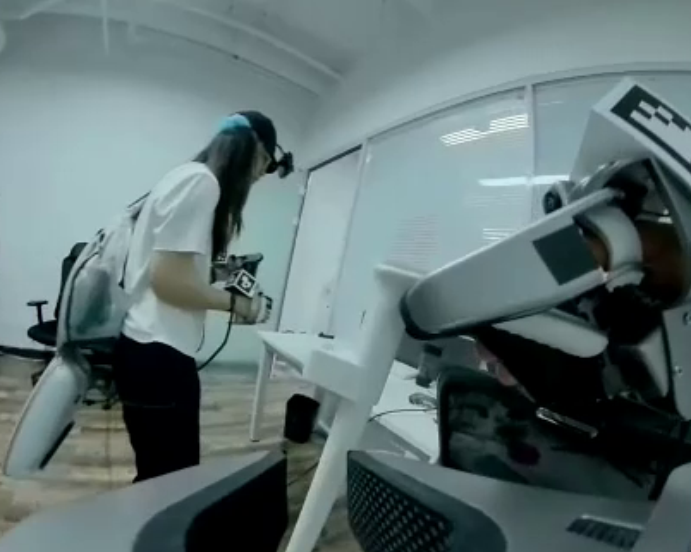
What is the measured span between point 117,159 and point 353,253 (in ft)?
7.602

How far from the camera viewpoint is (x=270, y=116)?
8.974ft

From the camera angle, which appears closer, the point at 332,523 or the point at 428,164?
the point at 332,523

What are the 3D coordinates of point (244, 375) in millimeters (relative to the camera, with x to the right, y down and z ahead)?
(-1109, 1078, 2576)

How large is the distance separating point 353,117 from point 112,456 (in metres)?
3.176

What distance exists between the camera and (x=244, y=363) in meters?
2.629

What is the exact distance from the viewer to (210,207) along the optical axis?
59.5 cm

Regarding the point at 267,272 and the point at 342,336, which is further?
the point at 267,272

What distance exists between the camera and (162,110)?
2042 millimetres

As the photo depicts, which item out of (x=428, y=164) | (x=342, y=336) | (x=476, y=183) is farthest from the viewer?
(x=342, y=336)

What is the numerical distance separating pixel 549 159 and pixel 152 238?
1576 mm

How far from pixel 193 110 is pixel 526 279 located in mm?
3156

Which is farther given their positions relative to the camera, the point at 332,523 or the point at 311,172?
the point at 311,172

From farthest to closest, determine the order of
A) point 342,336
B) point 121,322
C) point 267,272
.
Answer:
point 267,272
point 342,336
point 121,322

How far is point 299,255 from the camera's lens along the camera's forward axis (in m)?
2.683

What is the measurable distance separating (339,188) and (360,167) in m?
0.355

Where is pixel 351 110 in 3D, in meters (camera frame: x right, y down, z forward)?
(0.075, -1.622, 2.405)

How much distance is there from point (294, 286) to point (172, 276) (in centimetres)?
211.9

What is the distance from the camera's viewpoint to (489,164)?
1290 millimetres

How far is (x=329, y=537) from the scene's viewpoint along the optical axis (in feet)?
2.748

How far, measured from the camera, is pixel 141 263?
1.765 ft

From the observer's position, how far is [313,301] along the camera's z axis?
2.334 meters

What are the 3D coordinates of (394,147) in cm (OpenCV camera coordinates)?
(36.3, -95.8, 186.7)
